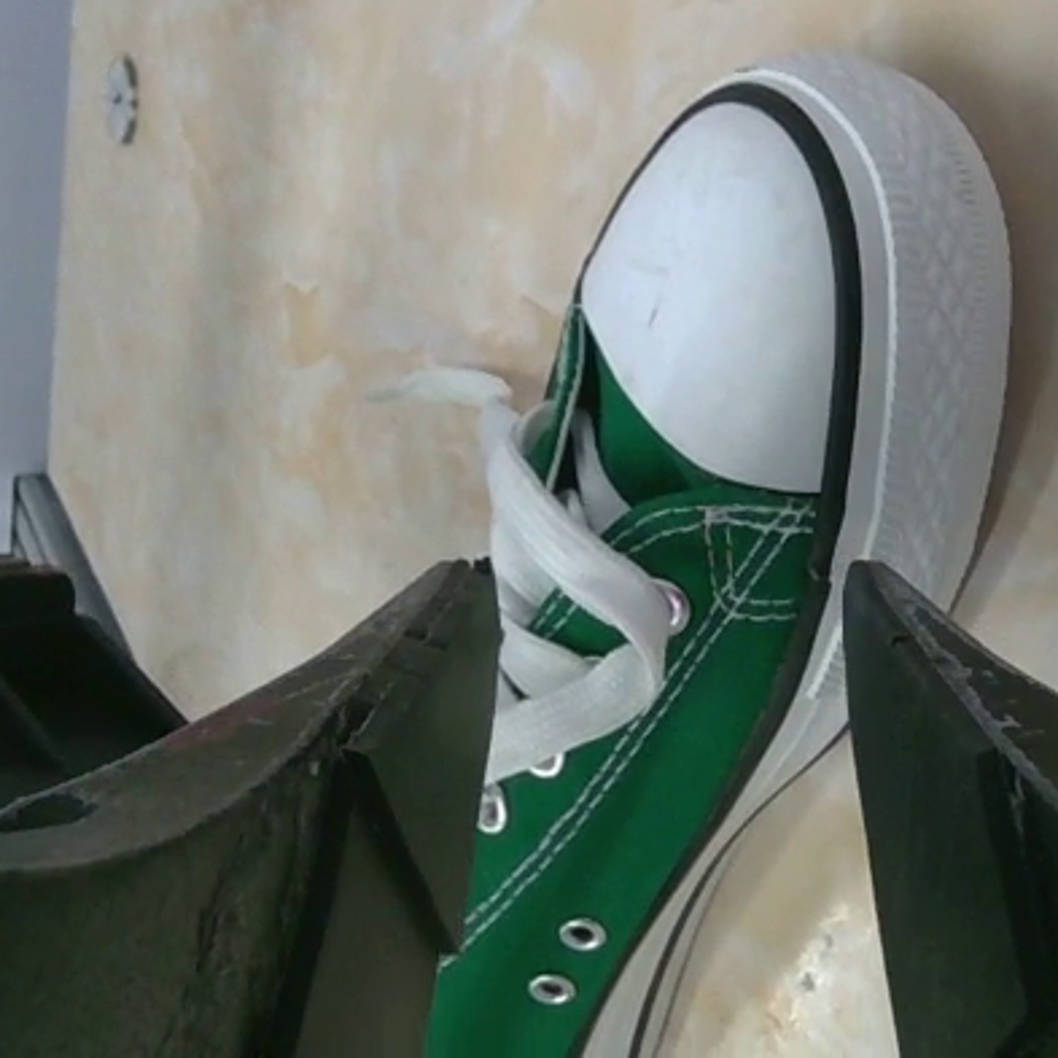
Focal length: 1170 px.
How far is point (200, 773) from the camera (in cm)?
7.9
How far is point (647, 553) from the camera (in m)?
0.177
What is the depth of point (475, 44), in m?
0.298
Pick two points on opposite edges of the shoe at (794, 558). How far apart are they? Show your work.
Actual size: about 7.8 cm
Edge pixels: (494, 553), (967, 561)
Size in the image = sqrt((967 - 494)^2 + (561 - 553)^2) = 473 px
